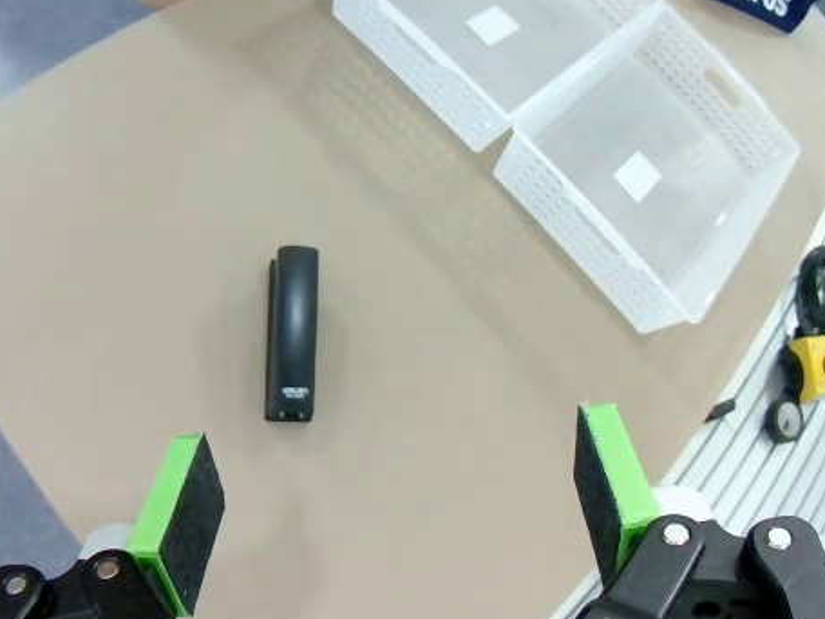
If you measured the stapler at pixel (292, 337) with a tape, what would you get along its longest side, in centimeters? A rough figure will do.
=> 11 centimeters
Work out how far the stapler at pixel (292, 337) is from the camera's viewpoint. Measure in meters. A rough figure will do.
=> 0.42 meters
